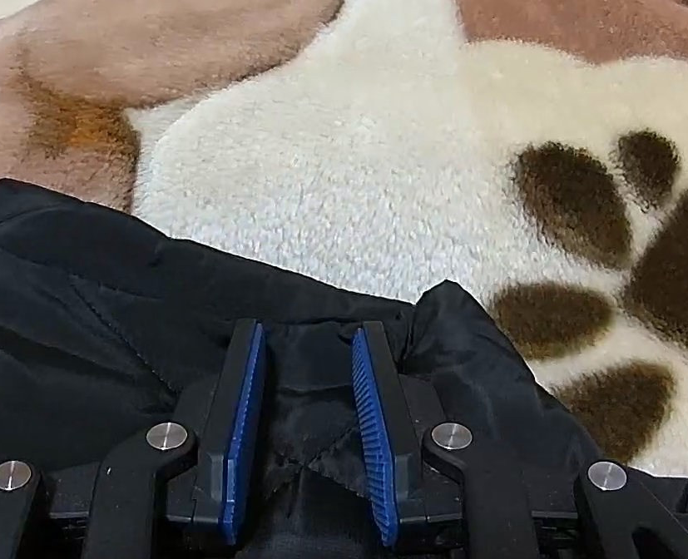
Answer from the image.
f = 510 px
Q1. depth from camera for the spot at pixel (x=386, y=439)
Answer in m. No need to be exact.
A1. Looks like 0.08 m.

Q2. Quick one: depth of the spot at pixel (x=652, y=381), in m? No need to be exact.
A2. About 0.12 m.

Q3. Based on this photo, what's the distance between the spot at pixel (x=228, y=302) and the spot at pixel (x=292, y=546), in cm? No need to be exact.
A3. Straight line: 6 cm.

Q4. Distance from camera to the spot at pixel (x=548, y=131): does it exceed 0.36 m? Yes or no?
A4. No.

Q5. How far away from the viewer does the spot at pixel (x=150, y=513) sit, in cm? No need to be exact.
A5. Estimated at 6 cm.

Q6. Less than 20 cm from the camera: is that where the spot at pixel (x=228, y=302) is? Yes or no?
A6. Yes.

